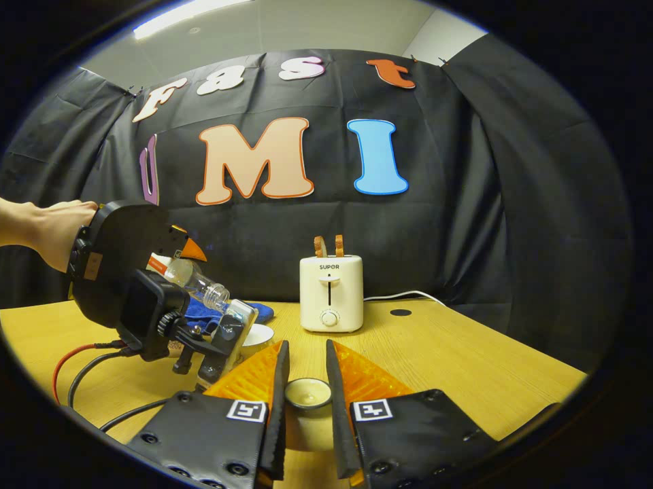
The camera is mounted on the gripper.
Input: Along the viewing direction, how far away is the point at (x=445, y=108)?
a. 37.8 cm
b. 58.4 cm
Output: b
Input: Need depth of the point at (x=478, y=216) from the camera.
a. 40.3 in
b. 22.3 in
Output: b
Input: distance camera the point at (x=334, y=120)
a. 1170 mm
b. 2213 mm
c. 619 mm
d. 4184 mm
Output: c
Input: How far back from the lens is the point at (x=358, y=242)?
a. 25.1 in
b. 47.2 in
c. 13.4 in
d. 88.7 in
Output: a
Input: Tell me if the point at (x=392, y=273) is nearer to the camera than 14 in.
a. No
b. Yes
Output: a
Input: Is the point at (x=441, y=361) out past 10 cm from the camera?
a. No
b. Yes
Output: b
